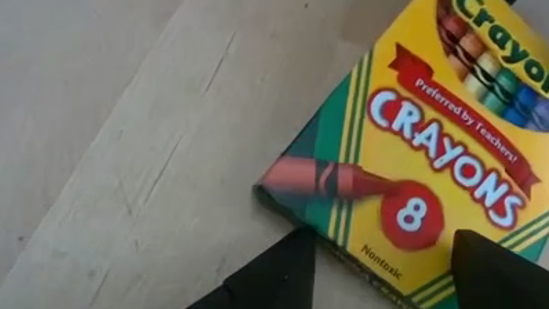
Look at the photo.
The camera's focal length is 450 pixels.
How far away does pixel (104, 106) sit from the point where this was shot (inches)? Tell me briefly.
Pixel (104, 106) is at a depth of 4.6 inches.
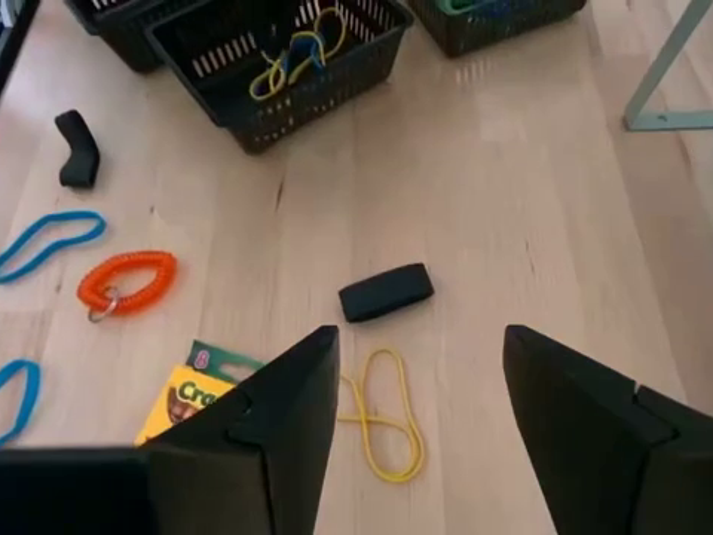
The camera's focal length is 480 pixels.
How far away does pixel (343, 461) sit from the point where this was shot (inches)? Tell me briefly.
Pixel (343, 461) is at a depth of 10.3 inches.
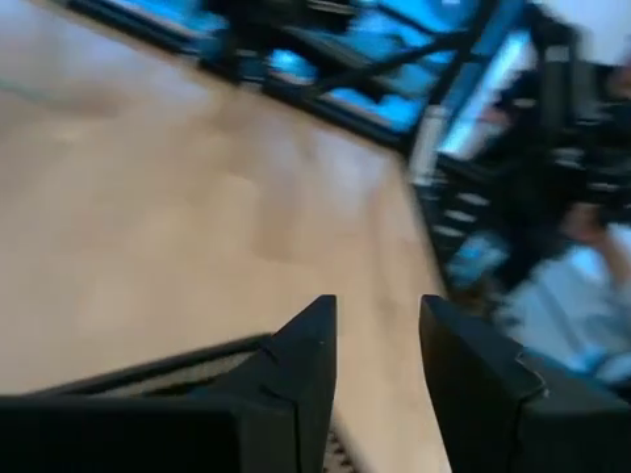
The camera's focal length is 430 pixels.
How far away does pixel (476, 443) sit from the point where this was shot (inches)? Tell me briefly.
Pixel (476, 443) is at a depth of 2.8 inches.
